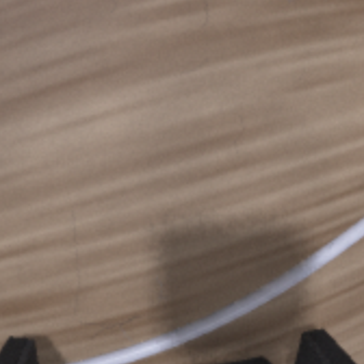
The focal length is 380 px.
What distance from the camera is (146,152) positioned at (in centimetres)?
9.0

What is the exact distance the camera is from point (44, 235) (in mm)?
89

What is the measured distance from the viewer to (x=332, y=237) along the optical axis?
0.343 feet

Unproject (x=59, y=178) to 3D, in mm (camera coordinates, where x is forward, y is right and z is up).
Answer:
(87, -29, 1)

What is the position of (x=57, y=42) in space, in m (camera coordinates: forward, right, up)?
(0.080, -0.028, 0.033)

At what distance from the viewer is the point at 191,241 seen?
97mm

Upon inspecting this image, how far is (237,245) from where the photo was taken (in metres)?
0.099

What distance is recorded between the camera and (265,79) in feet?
0.299

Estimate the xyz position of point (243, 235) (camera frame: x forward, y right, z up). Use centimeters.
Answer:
(9.9, 1.6, -1.4)

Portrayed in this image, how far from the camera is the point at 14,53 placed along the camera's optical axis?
0.258 ft

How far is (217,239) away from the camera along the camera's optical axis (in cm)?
9.8

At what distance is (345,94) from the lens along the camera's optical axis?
0.315 feet
